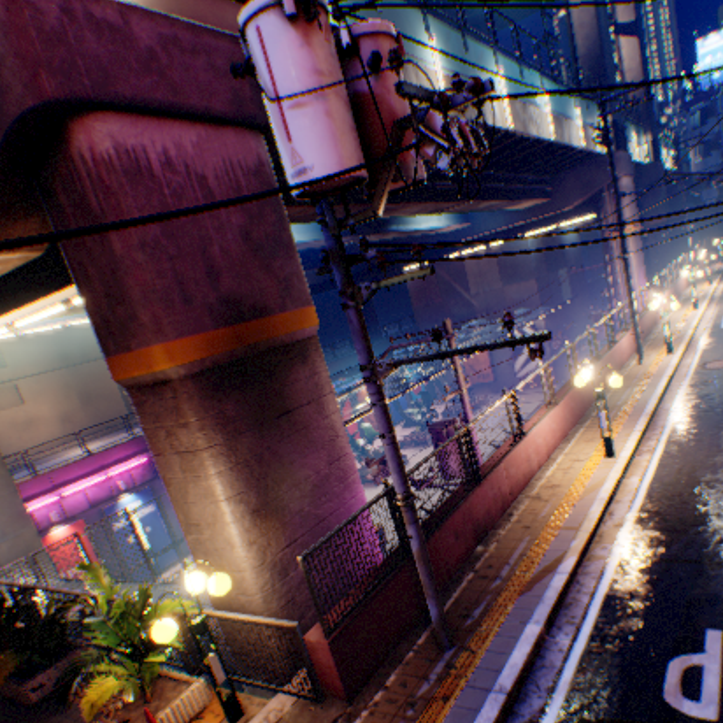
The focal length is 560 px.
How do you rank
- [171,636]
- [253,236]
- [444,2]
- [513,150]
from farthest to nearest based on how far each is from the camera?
[444,2], [513,150], [253,236], [171,636]

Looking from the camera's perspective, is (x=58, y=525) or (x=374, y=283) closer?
(x=374, y=283)

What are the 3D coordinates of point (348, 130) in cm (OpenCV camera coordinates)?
(-8, -216, 580)

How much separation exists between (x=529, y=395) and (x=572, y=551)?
126 feet

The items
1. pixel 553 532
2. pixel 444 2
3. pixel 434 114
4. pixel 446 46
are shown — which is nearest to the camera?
pixel 434 114

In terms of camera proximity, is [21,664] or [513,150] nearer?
[21,664]

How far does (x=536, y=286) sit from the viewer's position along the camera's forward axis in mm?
46546

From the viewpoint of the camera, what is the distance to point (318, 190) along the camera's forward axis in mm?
6231

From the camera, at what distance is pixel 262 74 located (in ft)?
19.1

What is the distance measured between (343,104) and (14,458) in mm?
48021

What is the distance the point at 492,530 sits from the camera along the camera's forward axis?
10630 millimetres

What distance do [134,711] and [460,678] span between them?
14.4 feet

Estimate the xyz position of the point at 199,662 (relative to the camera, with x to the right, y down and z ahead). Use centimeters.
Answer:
(-246, 463, 834)

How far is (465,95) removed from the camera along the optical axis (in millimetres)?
5635

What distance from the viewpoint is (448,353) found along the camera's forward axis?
641cm

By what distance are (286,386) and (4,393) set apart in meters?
44.6

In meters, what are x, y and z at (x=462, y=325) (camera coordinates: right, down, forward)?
(8.46, -2.71, 46.14)

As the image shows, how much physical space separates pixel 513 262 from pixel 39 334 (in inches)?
1519

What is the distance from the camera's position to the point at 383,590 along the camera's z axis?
7.81 metres

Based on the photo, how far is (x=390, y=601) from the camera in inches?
311

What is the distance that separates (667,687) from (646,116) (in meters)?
47.0

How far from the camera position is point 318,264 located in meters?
42.9

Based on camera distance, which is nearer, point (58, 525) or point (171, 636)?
point (171, 636)
